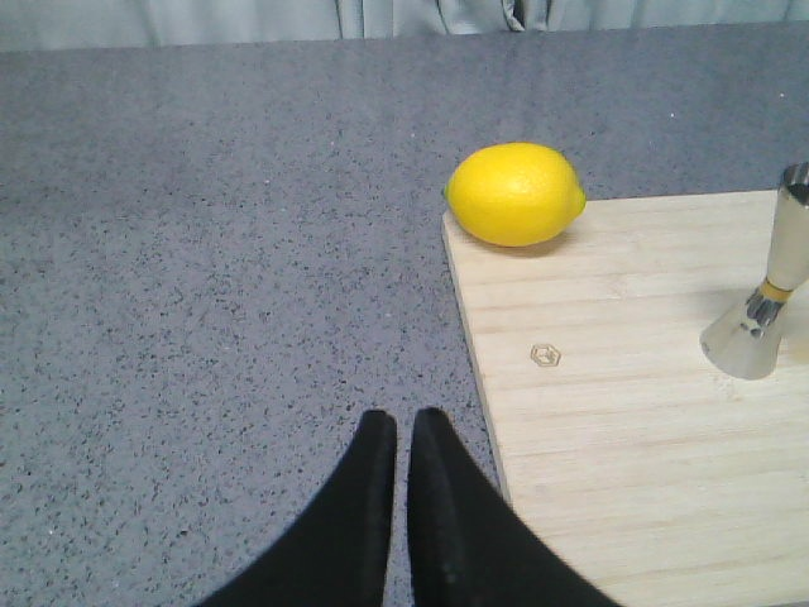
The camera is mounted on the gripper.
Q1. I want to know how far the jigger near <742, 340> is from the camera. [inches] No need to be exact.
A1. 14in

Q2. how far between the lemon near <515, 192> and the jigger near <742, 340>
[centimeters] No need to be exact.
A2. 15cm

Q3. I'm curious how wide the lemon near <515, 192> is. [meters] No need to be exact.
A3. 0.08m

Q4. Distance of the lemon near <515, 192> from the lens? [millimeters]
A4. 382mm

